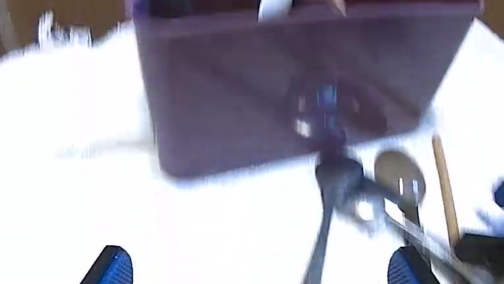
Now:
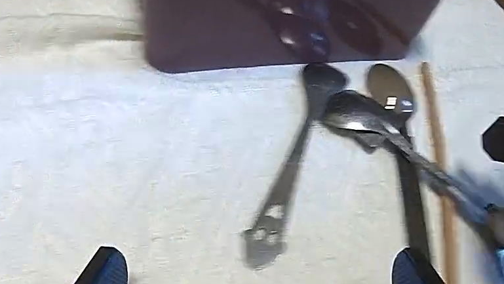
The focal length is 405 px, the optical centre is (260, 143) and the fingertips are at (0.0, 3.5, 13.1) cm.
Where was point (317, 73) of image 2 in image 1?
[331, 171]
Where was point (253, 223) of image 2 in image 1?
out of view
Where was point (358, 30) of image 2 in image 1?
[368, 114]
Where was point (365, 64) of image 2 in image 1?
[378, 147]
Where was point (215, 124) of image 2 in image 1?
[235, 231]
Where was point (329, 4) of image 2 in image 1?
[337, 92]
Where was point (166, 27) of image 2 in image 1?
[176, 143]
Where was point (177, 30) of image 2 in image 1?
[187, 144]
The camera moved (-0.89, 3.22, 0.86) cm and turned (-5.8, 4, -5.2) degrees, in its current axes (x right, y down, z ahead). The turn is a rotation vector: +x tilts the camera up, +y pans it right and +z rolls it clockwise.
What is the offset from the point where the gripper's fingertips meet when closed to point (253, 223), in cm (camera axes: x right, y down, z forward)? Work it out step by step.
In image 1: out of view, so can't triangulate
Estimated depth ≈ 17.1 cm
Right of the camera = (x − centre x) × depth / focal length = (253 − 260) × 17.1 / 405 = -0.3 cm
Down from the camera = (y − centre y) × depth / focal length = (223 − 143) × 17.1 / 405 = 3.4 cm
From the fingertips = (right, down, depth) − fingertips = (-0.3, 3.4, 17.1) − (0.0, 3.5, 13.1) = (-0.3, -0.1, 4.0) cm
Is that point where the fingertips would close? no
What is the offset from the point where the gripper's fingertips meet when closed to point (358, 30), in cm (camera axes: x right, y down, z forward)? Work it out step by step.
In image 1: (368, 114)
Lens distortion: too large to triangulate
Estimated depth ≈ 23.3 cm
Right of the camera ≈ 5.9 cm
Down from the camera ≈ -6.8 cm
From the fingertips = (right, down, depth) − fingertips = (5.9, -6.8, 23.3) − (0.0, 3.5, 13.1) = (5.9, -10.3, 10.2) cm
Is that point where the fingertips would close? no
